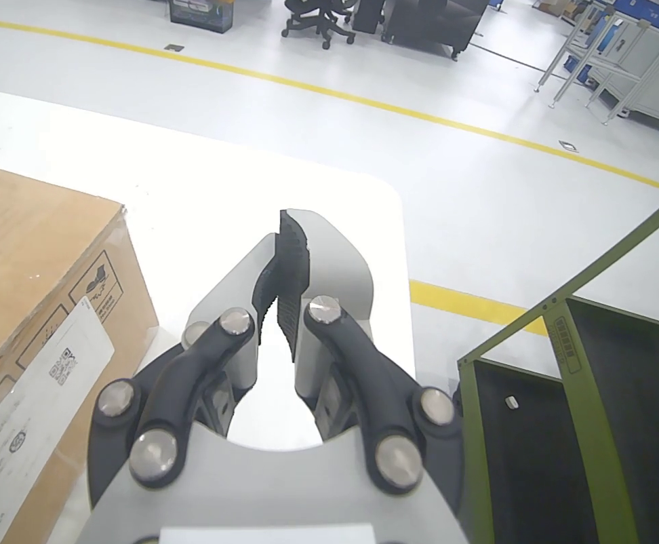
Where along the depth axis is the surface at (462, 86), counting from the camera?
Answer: The surface at (462, 86) lies at roughly 253.9 cm from the camera.
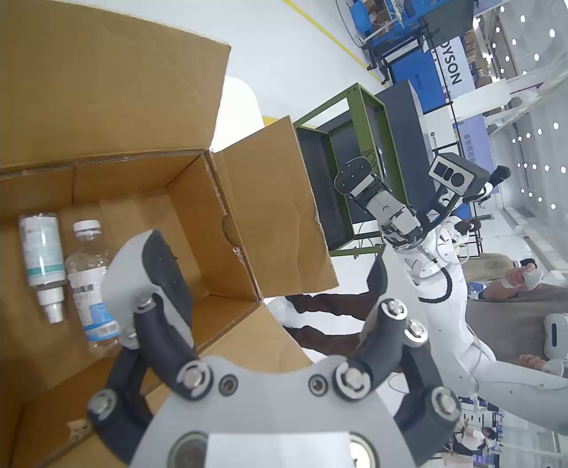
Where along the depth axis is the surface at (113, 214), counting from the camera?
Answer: The surface at (113, 214) lies at roughly 32.8 cm from the camera.
